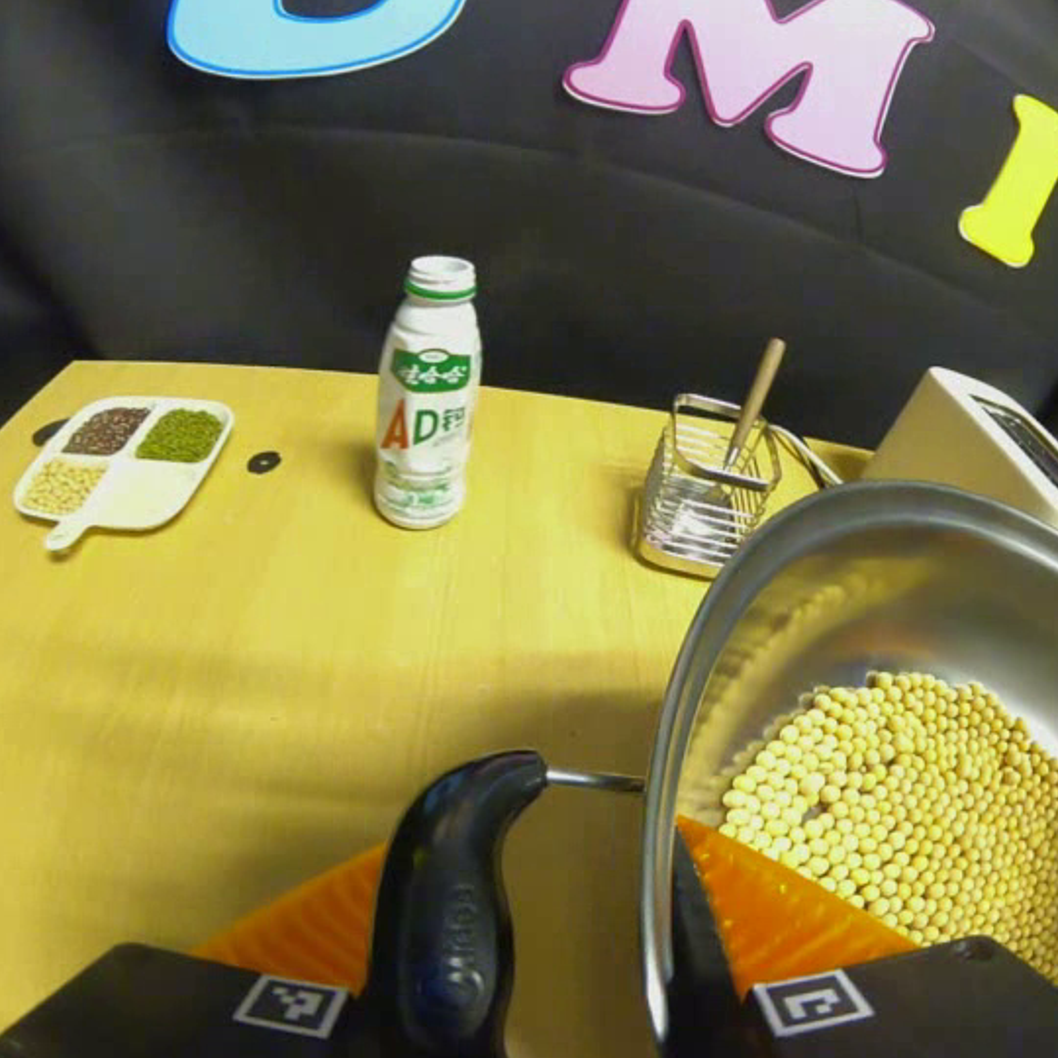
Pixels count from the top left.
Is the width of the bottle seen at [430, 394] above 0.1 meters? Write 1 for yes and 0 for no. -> 0
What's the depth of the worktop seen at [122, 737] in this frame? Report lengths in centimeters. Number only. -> 27.1
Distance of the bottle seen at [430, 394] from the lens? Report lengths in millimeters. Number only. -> 358
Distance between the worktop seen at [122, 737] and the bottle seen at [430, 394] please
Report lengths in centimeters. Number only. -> 28.8
